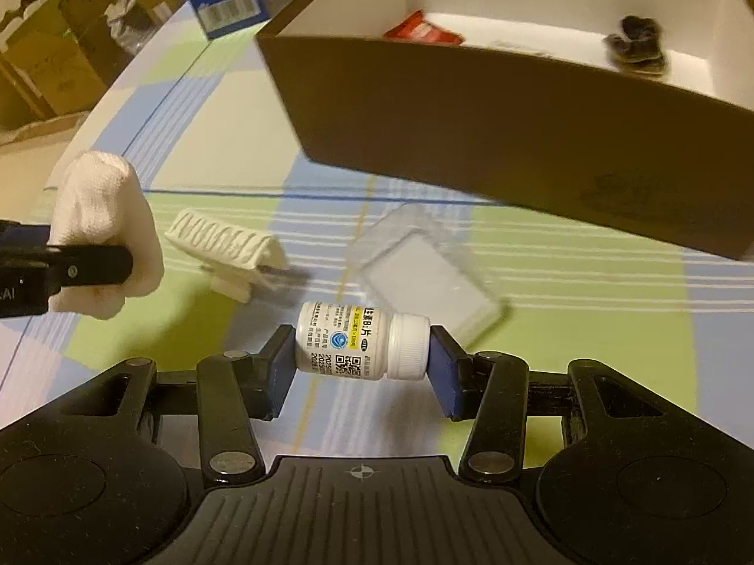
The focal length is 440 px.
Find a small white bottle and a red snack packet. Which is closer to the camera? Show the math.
Small white bottle: pixel (340, 339), depth ≈ 13.2 cm
Red snack packet: pixel (413, 28), depth ≈ 39.1 cm
Depths: 13.2 < 39.1
Answer: small white bottle
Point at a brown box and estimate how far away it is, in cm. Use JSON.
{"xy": [524, 113], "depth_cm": 21.7}
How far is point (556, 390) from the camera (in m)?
0.084
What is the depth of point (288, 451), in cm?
22.0
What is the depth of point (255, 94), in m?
0.426
